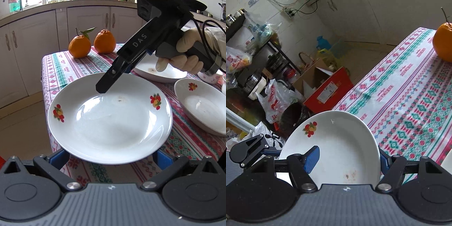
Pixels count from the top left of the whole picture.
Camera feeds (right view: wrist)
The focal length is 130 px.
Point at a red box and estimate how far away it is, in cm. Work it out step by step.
Position in the image: (330, 90)
Edge pixels: (304, 104), (341, 67)
Size in the image = sqrt((341 - 304)**2 + (104 - 67)**2) = 52 px
Physical size ~ 29.7 cm
Depth = focal length * physical size / size in the image = 130 * 29.7 / 52 = 74.2 cm
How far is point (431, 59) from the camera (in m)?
0.20
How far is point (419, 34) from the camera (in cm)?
25.5
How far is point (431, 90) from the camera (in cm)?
17.7
